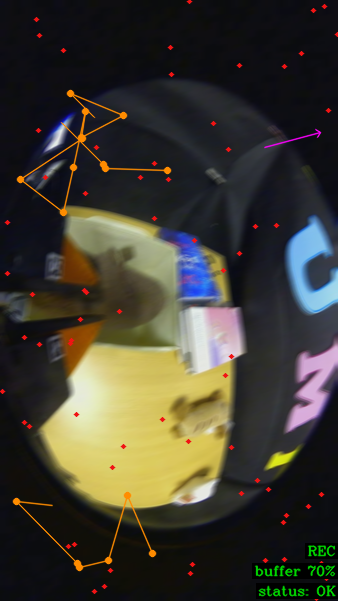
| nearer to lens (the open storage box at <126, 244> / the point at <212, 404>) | The open storage box at <126, 244> |
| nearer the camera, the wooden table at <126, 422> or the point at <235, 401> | The wooden table at <126, 422> |
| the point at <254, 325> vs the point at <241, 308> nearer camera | The point at <254, 325> |
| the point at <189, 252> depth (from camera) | 0.473 meters |
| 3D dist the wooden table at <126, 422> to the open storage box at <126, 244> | 0.411 meters |
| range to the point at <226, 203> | 0.604 meters |
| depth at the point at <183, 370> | 0.409 meters |
